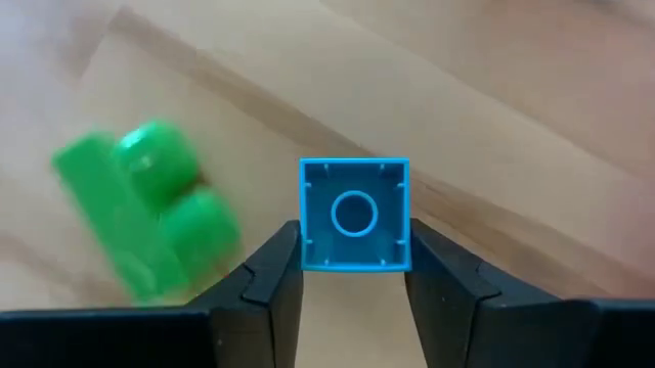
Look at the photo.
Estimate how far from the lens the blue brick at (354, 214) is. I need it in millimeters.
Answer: 97 mm
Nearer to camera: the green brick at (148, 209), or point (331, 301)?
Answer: the green brick at (148, 209)
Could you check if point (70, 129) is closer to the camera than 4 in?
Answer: nope
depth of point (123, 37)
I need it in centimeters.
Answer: 14.7 cm
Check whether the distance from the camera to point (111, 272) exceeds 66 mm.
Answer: yep
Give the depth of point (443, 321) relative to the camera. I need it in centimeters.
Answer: 7.4 cm
